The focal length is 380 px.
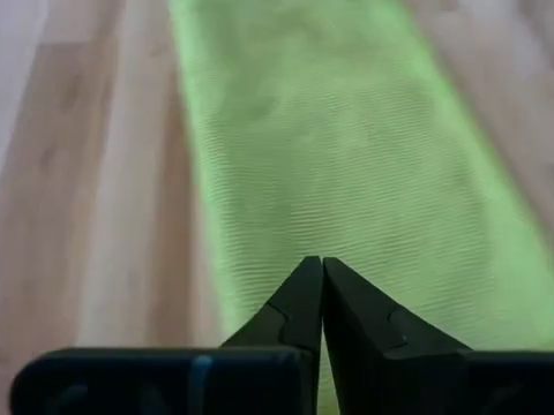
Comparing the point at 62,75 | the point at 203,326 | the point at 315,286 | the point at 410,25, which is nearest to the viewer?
the point at 315,286

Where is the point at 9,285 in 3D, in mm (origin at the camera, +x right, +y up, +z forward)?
(-108, -32, 154)

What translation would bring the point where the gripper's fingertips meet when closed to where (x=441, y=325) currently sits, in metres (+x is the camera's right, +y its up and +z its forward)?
(0.053, -0.029, 0.041)

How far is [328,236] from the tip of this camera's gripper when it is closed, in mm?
59

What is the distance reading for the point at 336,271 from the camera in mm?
91

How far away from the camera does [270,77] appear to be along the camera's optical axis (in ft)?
0.694

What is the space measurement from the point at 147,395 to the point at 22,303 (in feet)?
0.484

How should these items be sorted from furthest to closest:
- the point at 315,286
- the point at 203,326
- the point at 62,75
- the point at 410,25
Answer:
1. the point at 410,25
2. the point at 62,75
3. the point at 203,326
4. the point at 315,286

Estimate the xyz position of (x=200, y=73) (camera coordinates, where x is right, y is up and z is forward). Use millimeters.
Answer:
(-43, 75, 211)

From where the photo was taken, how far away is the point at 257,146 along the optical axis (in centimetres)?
18.7

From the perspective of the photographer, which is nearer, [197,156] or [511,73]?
[197,156]

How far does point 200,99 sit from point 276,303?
0.508ft

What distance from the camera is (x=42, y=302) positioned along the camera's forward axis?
0.497 ft

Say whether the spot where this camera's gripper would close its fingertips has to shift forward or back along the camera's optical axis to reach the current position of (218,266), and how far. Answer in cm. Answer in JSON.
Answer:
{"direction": "forward", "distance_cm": 4.8}

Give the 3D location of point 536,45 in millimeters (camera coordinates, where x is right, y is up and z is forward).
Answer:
(177, 111, 246)

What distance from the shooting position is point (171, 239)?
0.548 feet

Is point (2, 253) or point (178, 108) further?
point (178, 108)

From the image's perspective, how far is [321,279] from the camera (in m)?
0.086

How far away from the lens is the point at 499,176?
19.0cm

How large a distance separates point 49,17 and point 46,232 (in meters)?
0.147

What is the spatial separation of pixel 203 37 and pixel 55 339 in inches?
6.97

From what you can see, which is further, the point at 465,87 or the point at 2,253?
the point at 465,87

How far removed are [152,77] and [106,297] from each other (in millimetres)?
124

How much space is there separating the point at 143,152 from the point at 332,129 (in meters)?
0.096

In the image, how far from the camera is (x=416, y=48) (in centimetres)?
23.4

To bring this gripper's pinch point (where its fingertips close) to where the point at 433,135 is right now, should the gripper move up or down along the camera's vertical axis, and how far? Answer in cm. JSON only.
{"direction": "up", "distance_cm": 6.0}

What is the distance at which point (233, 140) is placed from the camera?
0.619 feet
